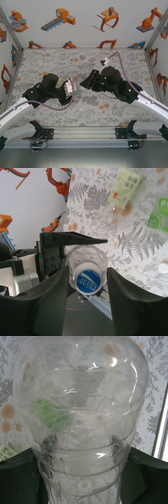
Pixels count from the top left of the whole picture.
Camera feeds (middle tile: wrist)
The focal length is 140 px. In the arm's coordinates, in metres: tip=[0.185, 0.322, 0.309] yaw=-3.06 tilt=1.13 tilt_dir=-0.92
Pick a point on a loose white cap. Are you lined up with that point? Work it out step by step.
Loose white cap: at (163, 268)
Where the gripper would land if lowered vertically: (88, 269)
Error right in the image ~ -0.029 m (as if seen from straight overhead; perspective puts the point's pixel right of the landing spot)
Error up in the image ~ -0.023 m
Image right, in the arm's axes = (cos(yaw), sin(yaw)) = (cos(-3.06), sin(-3.06)) = (-0.997, -0.082)
Image up, in the arm's axes = (-sin(yaw), cos(yaw)) = (0.082, -0.997)
Move = error right * image right + error up * image up = -0.029 * (-0.997, -0.082) + (-0.023) * (0.082, -0.997) = (0.027, 0.025) m
Target = tip + move = (0.185, 0.322) + (0.027, 0.025) = (0.212, 0.347) m
Distance to move = sqrt(0.027**2 + 0.025**2) = 0.037 m
Lined up (within 0.02 m)? 0.037 >= 0.02, so no
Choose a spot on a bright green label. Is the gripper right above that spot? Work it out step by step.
Bright green label: at (166, 215)
Where the gripper would land if lowered vertically: (88, 269)
Error right in the image ~ -0.008 m (as if seen from straight overhead; perspective puts the point's pixel right of the landing spot)
Error up in the image ~ 0.103 m
Image right, in the arm's axes = (cos(yaw), sin(yaw)) = (cos(-3.06), sin(-3.06)) = (-0.997, -0.082)
Image up, in the arm's axes = (-sin(yaw), cos(yaw)) = (0.082, -0.997)
Move = error right * image right + error up * image up = -0.008 * (-0.997, -0.082) + 0.103 * (0.082, -0.997) = (0.016, -0.102) m
Target = tip + move = (0.185, 0.322) + (0.016, -0.102) = (0.201, 0.220) m
Distance to move = sqrt(0.016**2 + (-0.102)**2) = 0.103 m
Lined up (within 0.02 m)? 0.103 >= 0.02, so no
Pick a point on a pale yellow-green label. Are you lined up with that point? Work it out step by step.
Pale yellow-green label: at (125, 183)
Where the gripper would land if lowered vertically: (88, 269)
Error right in the image ~ -0.115 m (as if seen from straight overhead; perspective puts the point's pixel right of the landing spot)
Error up in the image ~ 0.215 m
Image right, in the arm's axes = (cos(yaw), sin(yaw)) = (cos(-3.06), sin(-3.06)) = (-0.997, -0.082)
Image up, in the arm's axes = (-sin(yaw), cos(yaw)) = (0.082, -0.997)
Move = error right * image right + error up * image up = -0.115 * (-0.997, -0.082) + 0.215 * (0.082, -0.997) = (0.132, -0.205) m
Target = tip + move = (0.185, 0.322) + (0.132, -0.205) = (0.317, 0.117) m
Distance to move = sqrt(0.132**2 + (-0.205)**2) = 0.244 m
Lined up (within 0.02 m)? 0.244 >= 0.02, so no
